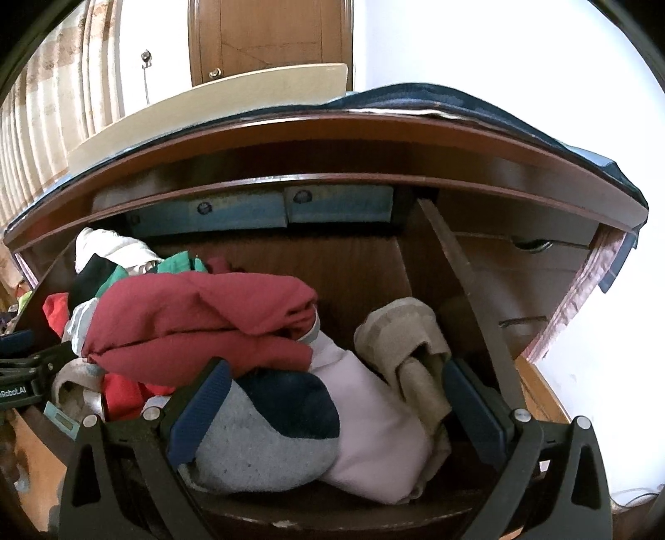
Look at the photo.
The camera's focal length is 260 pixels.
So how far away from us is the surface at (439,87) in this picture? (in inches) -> Depth: 3.9in.
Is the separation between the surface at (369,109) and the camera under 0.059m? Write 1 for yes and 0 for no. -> 0
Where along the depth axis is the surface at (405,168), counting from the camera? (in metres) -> Depth: 0.129m.
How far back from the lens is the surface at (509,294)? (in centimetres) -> It's roughly 24.0cm from the lens.
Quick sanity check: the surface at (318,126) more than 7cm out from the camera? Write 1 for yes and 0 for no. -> 1
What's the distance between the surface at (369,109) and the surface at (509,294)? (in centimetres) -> ~24.1cm
